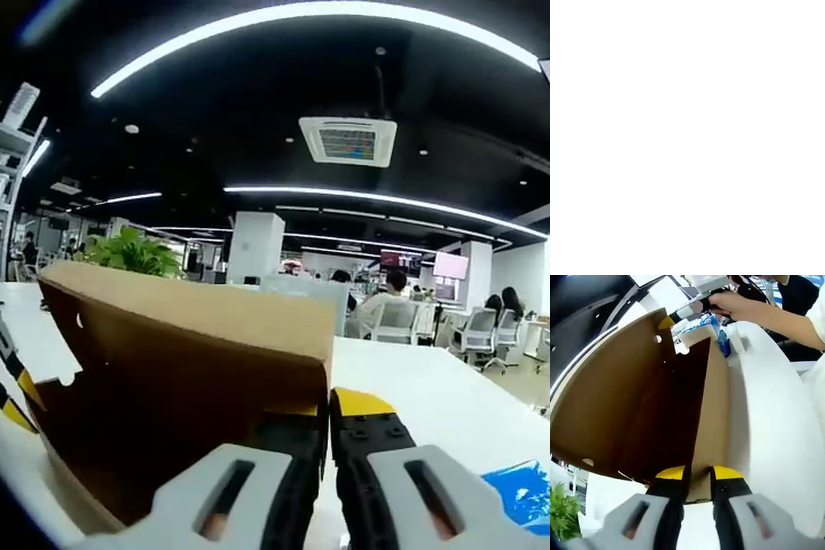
I'd like to know the distance between the spot at pixel column 393, row 307 and the spot at pixel column 360, row 145.
[A] 14.0ft
[B] 5.8ft
[C] 3.8ft
[D] 9.1ft
Answer:
[B] 5.8ft
I'd like to know the distance between the spot at pixel column 477, row 135 and the spot at pixel column 355, row 162.
[A] 3.6ft
[B] 5.0ft
Answer:
[B] 5.0ft
I'd like to know the distance between the spot at pixel column 361, row 171 and the spot at pixel column 331, row 472.
[A] 4.6ft
[B] 7.3ft
[C] 11.7ft
Answer:
[C] 11.7ft
